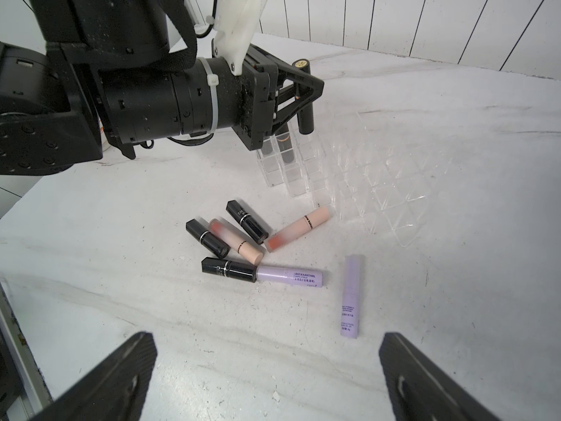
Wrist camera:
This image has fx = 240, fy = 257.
Is it more than 7 in from the camera to point x=532, y=62? Yes
Could you estimate how far the organizer at x=387, y=190 is from the camera (inches)? Tell me briefly. Looks like 12.9 in.
What's the z-distance of the matte lavender tube at x=351, y=295 from the camera (inches)? Tell me briefly. About 10.6 in from the camera.
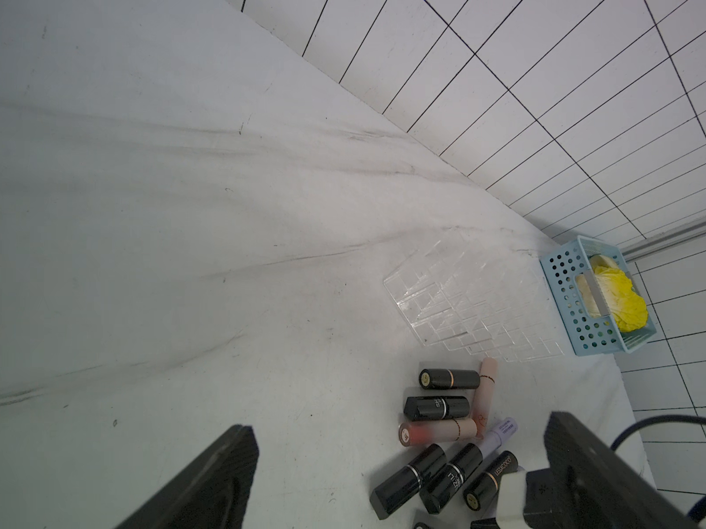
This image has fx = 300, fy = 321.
Is it more than 10 in from the camera to point x=579, y=83? Yes
Could you estimate how far point x=336, y=159 is from the camera (inches)? Tell me briefly. Looks like 14.0 in.
What's the z-distance of point x=695, y=395 from the camera (inches)? Tell me briefly. About 21.5 in from the camera.
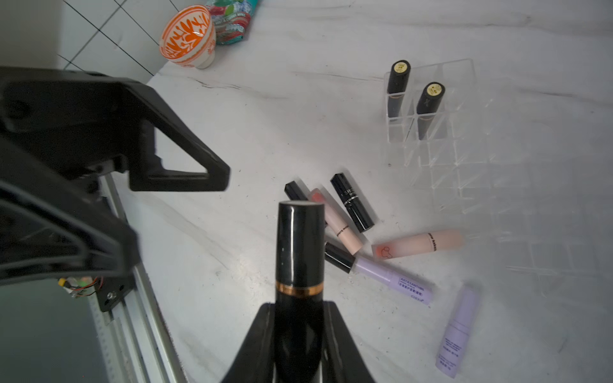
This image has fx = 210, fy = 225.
Is it more than 8 in from the camera to the black lipstick at x=300, y=252? No
Could you estimate how far point x=94, y=203 is from the camera (inches)? Tell me briefly. Looks like 3.0 in.
What's the z-distance of point x=172, y=351 from the camera (inches)? Tell me briefly. About 12.3 in from the camera.
